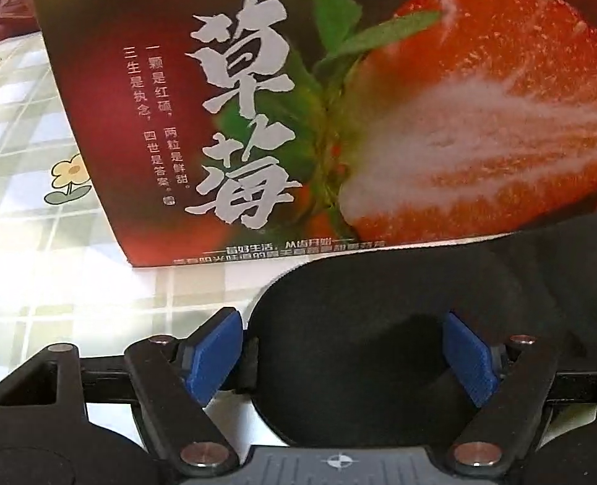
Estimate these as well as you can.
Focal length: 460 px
Operator: Depth estimate for the spot at column 570, row 193, please.
[A] 0.91 meters
[B] 0.52 meters
[C] 0.30 meters
[D] 0.17 meters
Robot: D
Operator: 0.2 meters — is the spot at column 261, row 452 closer than that to the camera?
[A] Yes
[B] No
Robot: A
Operator: So how far is the red strawberry-print cardboard box at column 412, row 88 from the spot at column 261, row 452?
[A] 0.17 meters
[B] 0.11 meters
Robot: B
Operator: How far is the red strawberry-print cardboard box at column 412, row 88 from me, looking through this camera?
[A] 0.13 meters
[B] 0.20 meters
[C] 0.32 meters
[D] 0.50 meters
Robot: A
Operator: Let me know the depth of the spot at column 587, row 389.
[A] 0.08 meters
[B] 0.04 meters
[C] 0.17 meters
[D] 0.02 meters
Robot: A
Operator: How far from the spot at column 83, row 23 is the spot at column 587, row 389?
[A] 0.44 meters
[B] 0.21 meters
[C] 0.15 meters
[D] 0.31 meters
Robot: C
